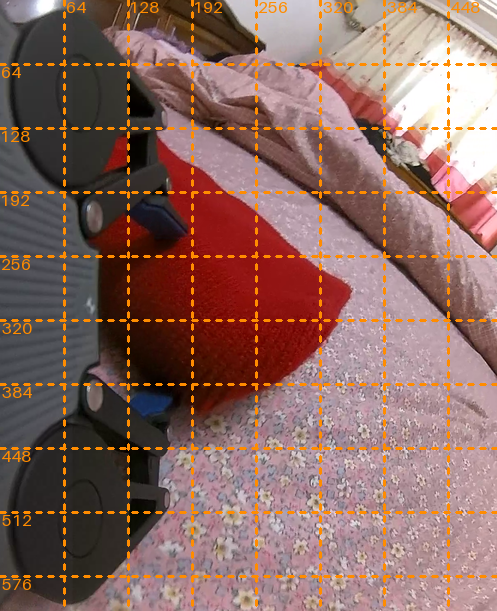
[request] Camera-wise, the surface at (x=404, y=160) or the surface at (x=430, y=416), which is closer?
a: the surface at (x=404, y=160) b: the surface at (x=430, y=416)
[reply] b: the surface at (x=430, y=416)
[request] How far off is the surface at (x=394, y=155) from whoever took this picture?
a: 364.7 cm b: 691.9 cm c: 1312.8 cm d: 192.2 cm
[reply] d: 192.2 cm
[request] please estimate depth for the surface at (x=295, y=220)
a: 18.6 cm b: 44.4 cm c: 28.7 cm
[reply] b: 44.4 cm
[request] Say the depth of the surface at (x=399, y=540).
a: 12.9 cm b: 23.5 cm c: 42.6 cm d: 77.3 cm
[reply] a: 12.9 cm
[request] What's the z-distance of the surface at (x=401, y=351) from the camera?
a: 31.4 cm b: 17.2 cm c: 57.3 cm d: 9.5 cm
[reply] a: 31.4 cm
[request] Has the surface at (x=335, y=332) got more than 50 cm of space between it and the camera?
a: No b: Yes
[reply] a: No
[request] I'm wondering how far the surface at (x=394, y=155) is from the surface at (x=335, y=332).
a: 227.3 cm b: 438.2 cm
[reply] a: 227.3 cm
